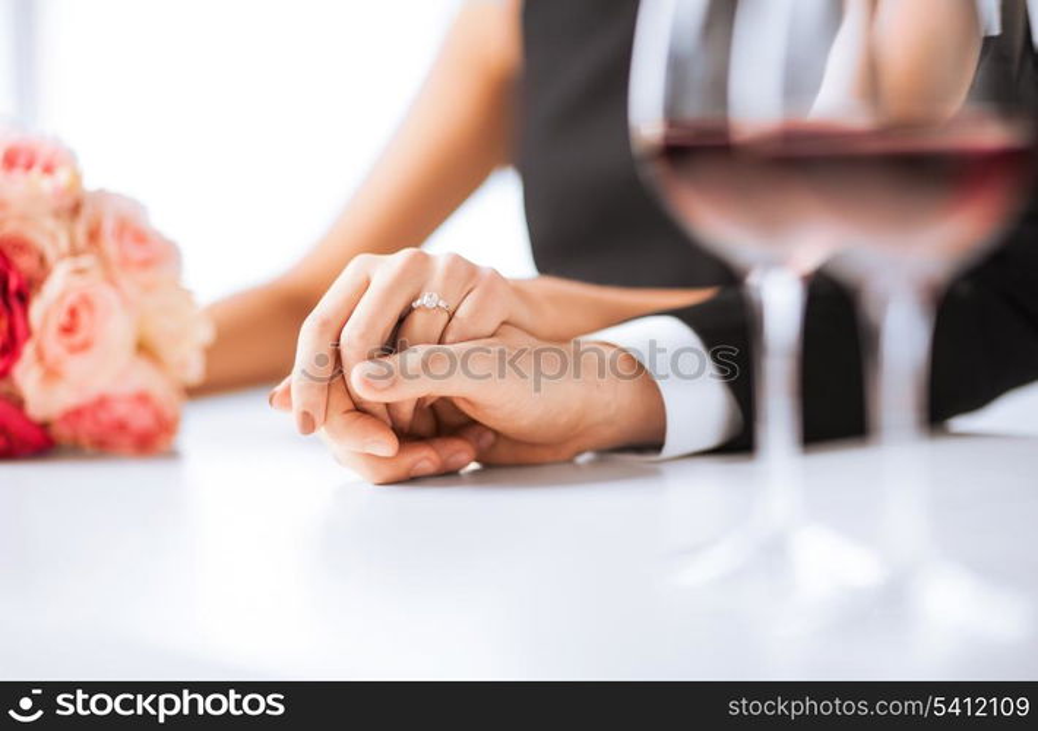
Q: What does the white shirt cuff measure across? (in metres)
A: 0.071 meters
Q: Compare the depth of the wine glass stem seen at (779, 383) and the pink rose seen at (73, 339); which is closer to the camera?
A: the wine glass stem
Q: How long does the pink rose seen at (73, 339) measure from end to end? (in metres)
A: 0.078 meters
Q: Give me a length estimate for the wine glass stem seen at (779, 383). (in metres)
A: 0.093 meters
